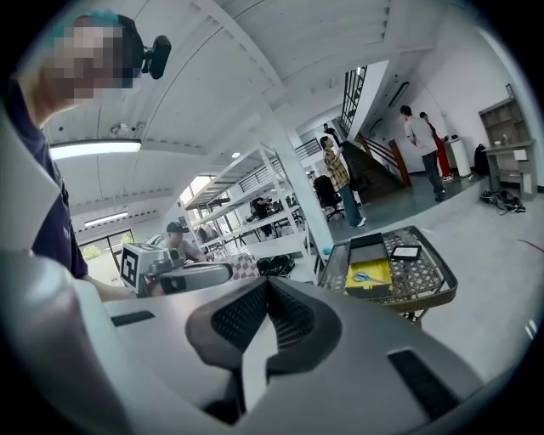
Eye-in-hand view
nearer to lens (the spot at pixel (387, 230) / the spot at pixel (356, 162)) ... The spot at pixel (387, 230).
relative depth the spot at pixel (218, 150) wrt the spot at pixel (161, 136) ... 2.7 feet.
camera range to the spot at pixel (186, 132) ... 5.5 feet.
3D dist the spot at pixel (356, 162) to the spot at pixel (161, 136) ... 18.5 feet.
